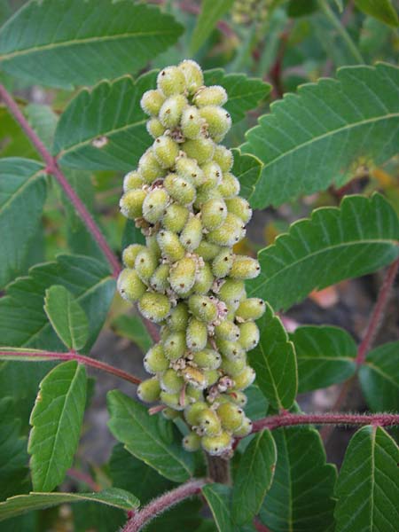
The real-world length of the green leaflet at pixel <57, 424> comes to approximately 28 millimetres.
Tip to tip, the sumac fruit cluster at pixel <192, 262> measures about 77 millimetres.
The true width of the sumac fruit cluster at pixel <192, 262> is 27 millimetres.
The real-world width of the green leaflet at pixel <57, 424> is close to 11 millimetres.
